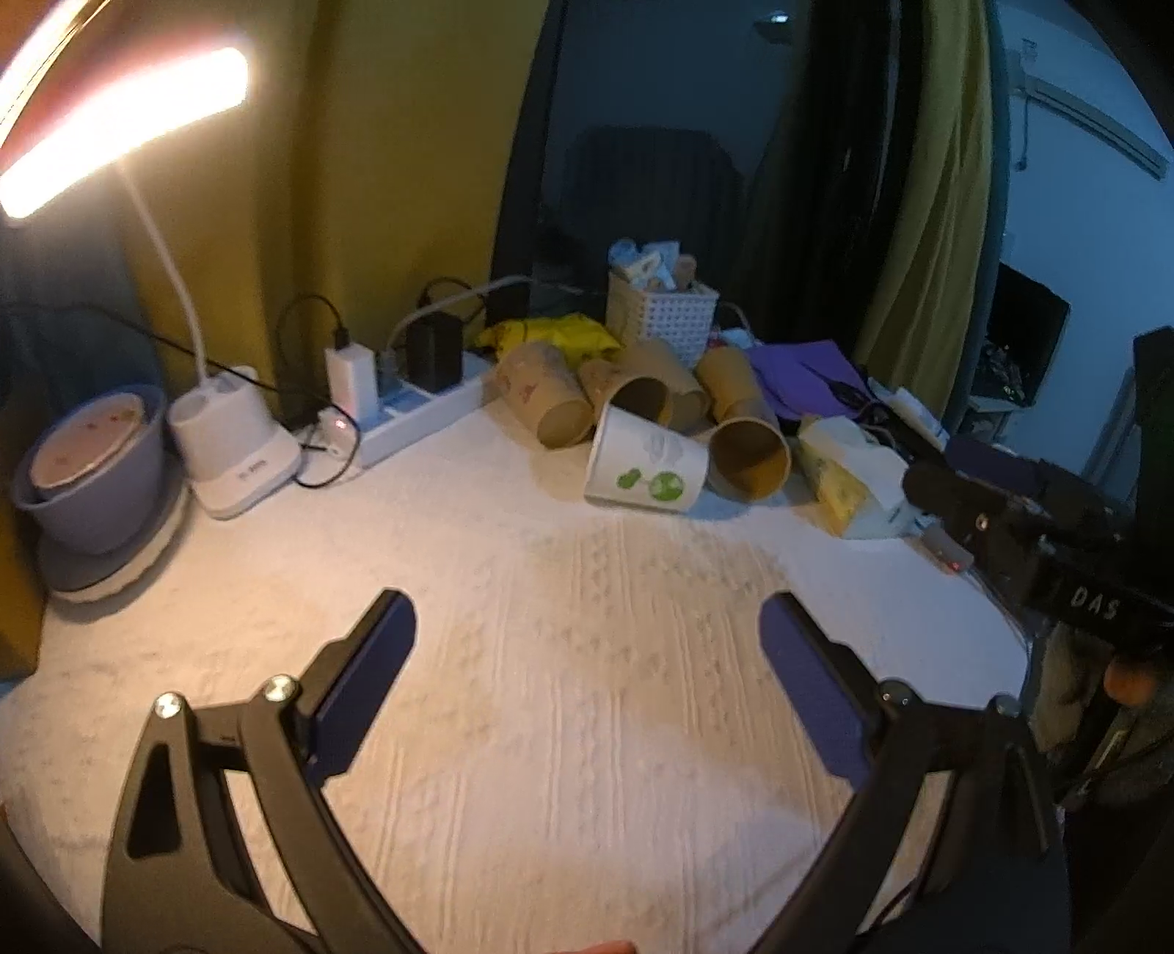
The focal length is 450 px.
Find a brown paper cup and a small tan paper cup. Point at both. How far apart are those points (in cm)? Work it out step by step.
Brown paper cup: at (540, 389), depth ~ 36.5 cm
Small tan paper cup: at (642, 395), depth ~ 39.2 cm
Offset in the image plane ~ 8.7 cm
Depth offset = 39.2 - 36.5 = 2.7 cm
Straight-line distance = sqrt(offset in the image plane**2 + depth offset**2) = sqrt(8.7**2 + 2.7**2) = 9.1 cm
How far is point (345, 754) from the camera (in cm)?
6.8
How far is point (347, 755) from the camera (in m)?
0.068
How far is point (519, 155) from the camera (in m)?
0.376
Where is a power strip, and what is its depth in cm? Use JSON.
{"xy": [409, 415], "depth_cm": 35.8}
